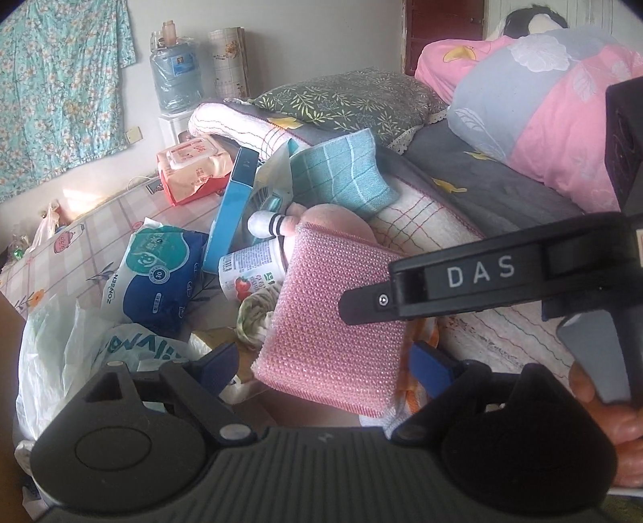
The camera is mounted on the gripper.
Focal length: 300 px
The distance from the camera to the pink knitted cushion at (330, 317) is 6.8 in.
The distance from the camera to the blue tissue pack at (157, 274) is 10.0 in.
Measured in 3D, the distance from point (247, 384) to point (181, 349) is 2.3 in.
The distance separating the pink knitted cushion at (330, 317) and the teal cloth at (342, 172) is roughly 7.5 in.
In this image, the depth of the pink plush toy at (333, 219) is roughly 9.5 in.
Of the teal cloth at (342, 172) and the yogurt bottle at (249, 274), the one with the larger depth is the teal cloth.
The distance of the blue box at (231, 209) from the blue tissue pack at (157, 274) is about 3.8 in.
